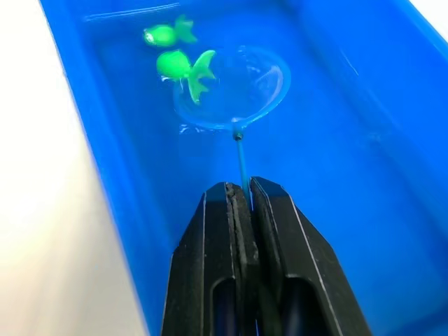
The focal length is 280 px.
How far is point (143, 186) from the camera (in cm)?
14.8
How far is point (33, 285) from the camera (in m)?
0.145
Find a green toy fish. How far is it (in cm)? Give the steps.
Location: (161, 35)
Endpoints: (144, 39), (191, 28)
Size in pixels = sqrt((191 - 144)**2 + (39 - 28)**2) = 48 px
Physical size ~ 3.3 cm
Depth = focal length * physical size / size in pixels = 280 * 3.3 / 48 = 19.2 cm
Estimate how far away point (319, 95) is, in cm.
19.6
